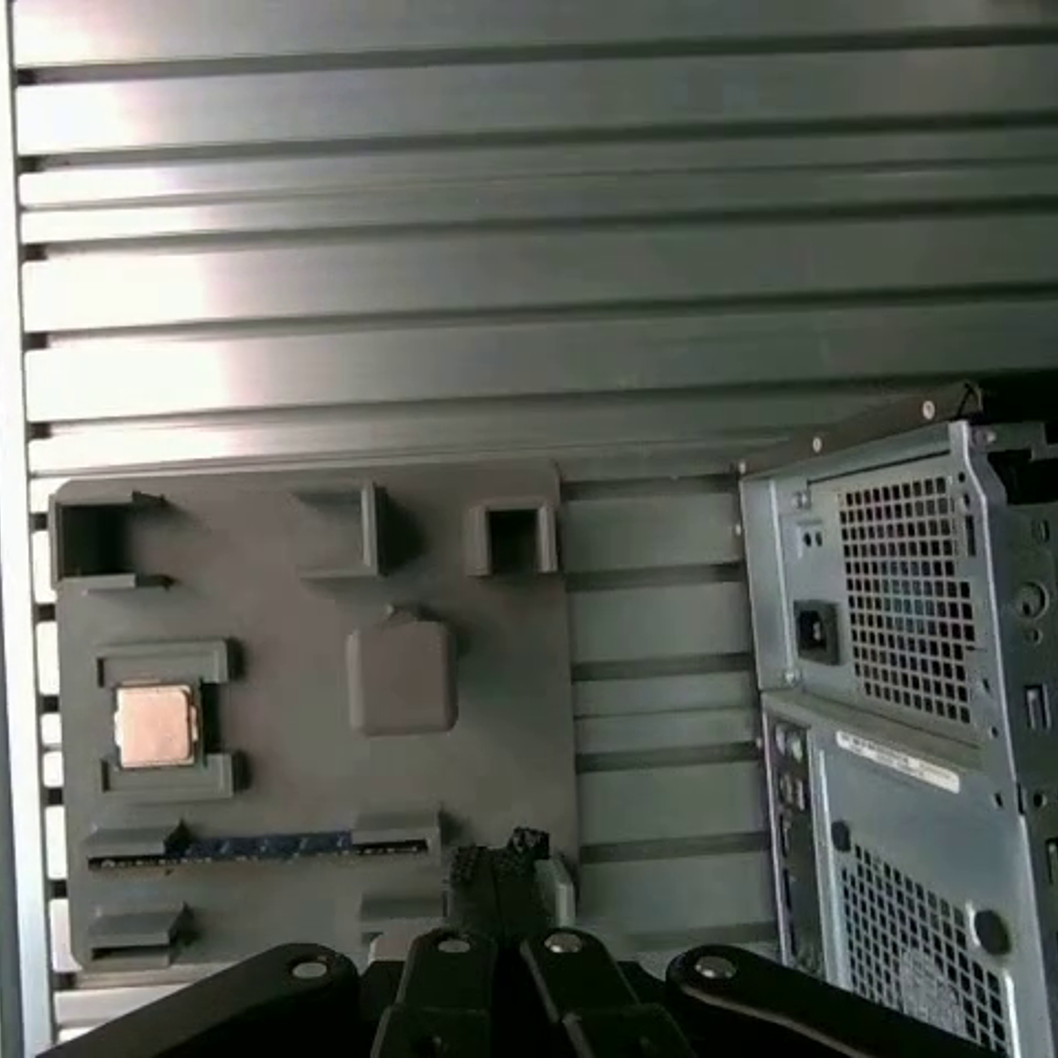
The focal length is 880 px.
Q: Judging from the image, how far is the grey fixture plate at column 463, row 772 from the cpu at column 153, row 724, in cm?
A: 13.2 centimeters
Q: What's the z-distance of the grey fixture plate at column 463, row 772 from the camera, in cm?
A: 37.5 centimeters
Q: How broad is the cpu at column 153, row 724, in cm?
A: 3.3 centimeters
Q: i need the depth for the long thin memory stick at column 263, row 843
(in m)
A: 0.367 meters
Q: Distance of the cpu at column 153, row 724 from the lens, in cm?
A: 36.0 centimeters
